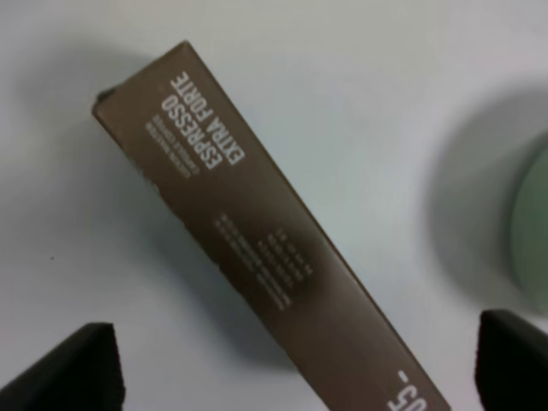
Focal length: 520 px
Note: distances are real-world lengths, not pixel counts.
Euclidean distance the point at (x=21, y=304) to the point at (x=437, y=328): 17.8 cm
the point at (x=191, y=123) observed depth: 13.8 cm
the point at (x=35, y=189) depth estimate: 19.5 cm
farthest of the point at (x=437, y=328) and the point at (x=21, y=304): the point at (x=437, y=328)
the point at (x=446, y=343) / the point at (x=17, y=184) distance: 19.6 cm
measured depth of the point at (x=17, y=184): 19.3 cm
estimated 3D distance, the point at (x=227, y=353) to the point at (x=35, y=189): 10.0 cm
